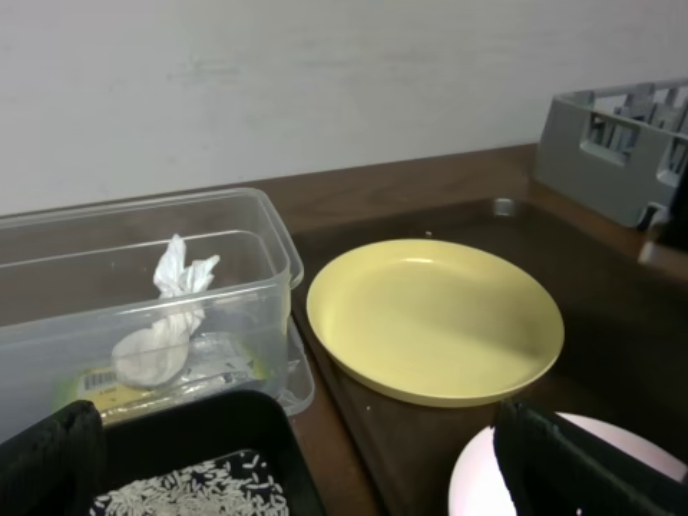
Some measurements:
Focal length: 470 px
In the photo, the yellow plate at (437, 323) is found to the right of the gripper.
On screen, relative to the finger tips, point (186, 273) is higher.
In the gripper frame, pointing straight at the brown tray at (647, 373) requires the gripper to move down.
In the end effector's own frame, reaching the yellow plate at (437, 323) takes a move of 0.109 metres to the right, 0.130 metres down and 0.229 metres forward.
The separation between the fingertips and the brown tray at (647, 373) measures 0.324 metres.
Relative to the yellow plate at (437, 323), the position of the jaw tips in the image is lower.
